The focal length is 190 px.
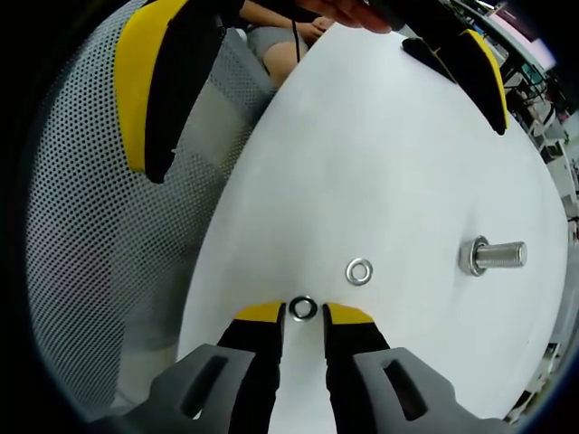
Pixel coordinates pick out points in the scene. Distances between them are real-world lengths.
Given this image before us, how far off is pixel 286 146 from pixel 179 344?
0.642ft

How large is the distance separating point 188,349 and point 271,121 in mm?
212

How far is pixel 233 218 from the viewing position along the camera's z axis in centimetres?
13.7

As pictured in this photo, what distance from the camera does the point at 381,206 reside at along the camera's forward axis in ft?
0.44

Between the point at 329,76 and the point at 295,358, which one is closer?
the point at 295,358

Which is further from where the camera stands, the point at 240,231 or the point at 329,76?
the point at 329,76

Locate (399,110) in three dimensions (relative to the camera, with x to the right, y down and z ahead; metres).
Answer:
(0.104, -0.111, 0.149)

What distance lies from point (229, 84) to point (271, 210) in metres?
0.12

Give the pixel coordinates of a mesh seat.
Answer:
(109, 272)

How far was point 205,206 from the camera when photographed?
0.492 ft

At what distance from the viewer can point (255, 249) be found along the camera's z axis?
132 millimetres

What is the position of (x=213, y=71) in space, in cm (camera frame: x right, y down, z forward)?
(-6.6, -12.2, 11.0)

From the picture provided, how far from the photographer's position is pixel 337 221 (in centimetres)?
13.3

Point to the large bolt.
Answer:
(493, 256)

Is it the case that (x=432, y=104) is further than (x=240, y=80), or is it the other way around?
(x=432, y=104)

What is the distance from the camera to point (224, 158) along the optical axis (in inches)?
6.06

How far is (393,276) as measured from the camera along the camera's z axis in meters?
0.12

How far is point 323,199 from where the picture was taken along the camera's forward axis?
0.14 metres

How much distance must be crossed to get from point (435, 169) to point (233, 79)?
0.646ft
